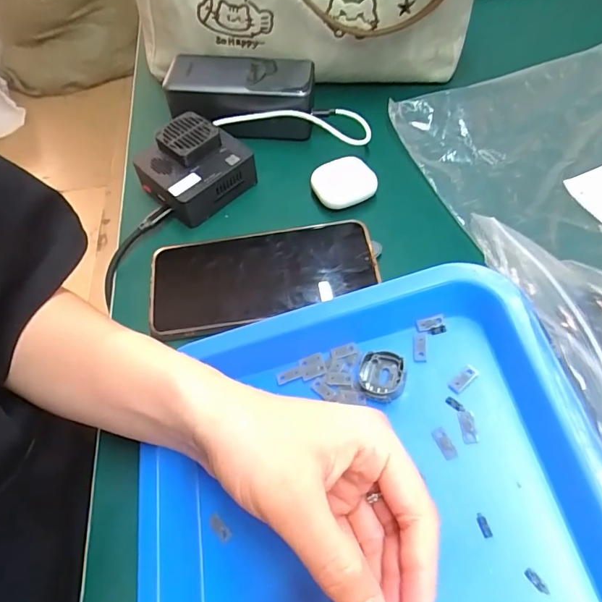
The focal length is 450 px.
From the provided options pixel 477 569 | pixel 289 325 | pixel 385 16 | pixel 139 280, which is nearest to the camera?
pixel 477 569

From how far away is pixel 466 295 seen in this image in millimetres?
255

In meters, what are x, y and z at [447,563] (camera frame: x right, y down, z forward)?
(0.069, 0.123, 0.213)

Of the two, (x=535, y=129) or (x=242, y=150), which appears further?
(x=535, y=129)

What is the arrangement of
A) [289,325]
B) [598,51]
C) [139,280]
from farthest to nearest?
[598,51], [139,280], [289,325]

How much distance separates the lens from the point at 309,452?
0.592 ft

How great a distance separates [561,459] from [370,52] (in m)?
0.371

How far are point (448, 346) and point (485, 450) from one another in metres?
0.058

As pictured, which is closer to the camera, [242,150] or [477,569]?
[477,569]

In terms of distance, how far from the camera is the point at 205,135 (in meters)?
0.364

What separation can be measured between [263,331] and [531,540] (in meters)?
0.168

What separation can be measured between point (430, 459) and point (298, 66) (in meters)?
0.356

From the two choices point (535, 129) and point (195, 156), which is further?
point (535, 129)

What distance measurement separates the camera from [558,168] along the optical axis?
0.396 m

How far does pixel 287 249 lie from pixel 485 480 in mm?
202

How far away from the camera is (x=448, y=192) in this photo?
38.4 centimetres

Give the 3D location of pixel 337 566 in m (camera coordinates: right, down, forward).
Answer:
(0.013, 0.094, 0.161)

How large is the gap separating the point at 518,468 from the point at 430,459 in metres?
0.041

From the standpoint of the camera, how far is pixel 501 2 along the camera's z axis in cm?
57.2

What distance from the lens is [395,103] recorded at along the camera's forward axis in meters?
0.421

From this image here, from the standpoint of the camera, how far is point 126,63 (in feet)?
5.456

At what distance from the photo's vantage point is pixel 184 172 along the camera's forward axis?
14.06 inches

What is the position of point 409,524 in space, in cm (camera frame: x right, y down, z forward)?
(4.4, 9.0, 18.4)
